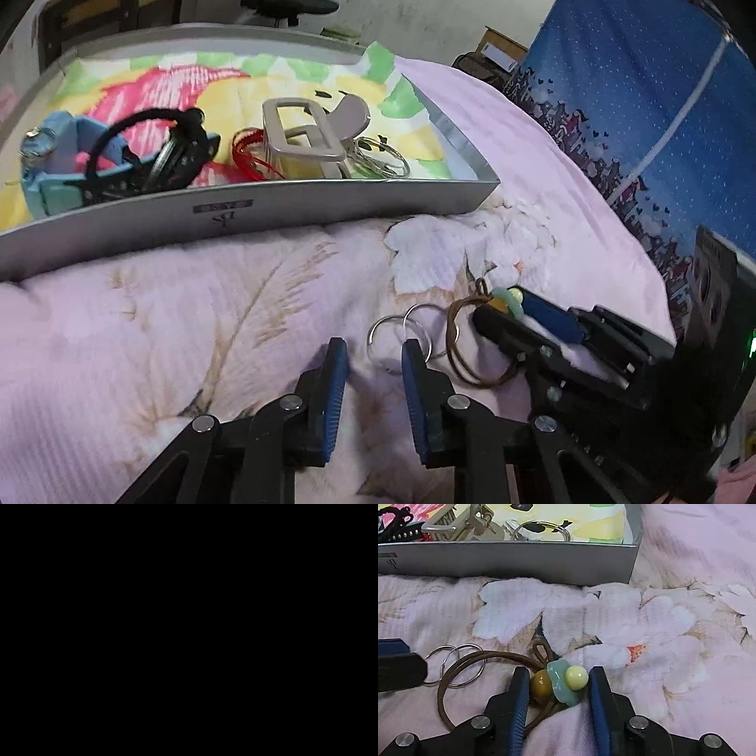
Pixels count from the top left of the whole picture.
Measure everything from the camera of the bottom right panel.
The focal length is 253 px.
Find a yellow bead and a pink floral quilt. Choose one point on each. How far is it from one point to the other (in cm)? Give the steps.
Yellow bead: pixel (577, 676), depth ~ 10.7 cm
Pink floral quilt: pixel (719, 621), depth ~ 13.0 cm
Gap in the image plane ~ 9.2 cm
Depth gap = 13.0 - 10.7 = 2.3 cm
Distance = sqrt(gap in the image plane**2 + depth gap**2) = sqrt(9.2**2 + 2.3**2) = 9.5 cm
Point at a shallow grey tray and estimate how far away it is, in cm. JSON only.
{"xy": [472, 562], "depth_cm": 15.8}
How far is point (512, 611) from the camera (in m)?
0.14
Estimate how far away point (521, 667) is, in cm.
11.6
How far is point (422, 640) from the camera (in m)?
0.14
